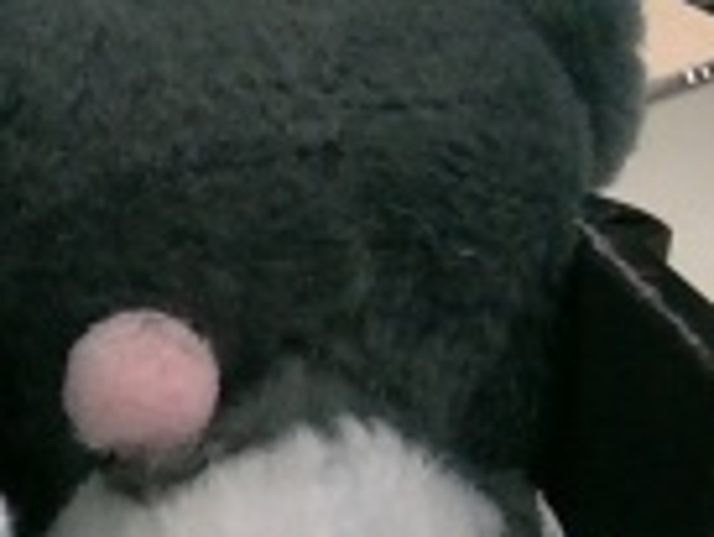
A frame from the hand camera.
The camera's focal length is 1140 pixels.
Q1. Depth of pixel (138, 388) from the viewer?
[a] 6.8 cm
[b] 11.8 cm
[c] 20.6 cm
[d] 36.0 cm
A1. [a] 6.8 cm

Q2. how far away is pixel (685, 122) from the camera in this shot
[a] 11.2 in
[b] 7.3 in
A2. [a] 11.2 in

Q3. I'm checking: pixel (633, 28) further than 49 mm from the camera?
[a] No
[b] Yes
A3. [b] Yes

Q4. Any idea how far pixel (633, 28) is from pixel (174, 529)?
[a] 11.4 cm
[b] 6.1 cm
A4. [b] 6.1 cm

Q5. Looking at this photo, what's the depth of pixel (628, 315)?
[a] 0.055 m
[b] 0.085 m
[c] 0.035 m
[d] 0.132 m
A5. [b] 0.085 m

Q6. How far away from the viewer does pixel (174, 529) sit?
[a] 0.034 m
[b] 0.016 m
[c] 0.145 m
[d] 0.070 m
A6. [d] 0.070 m

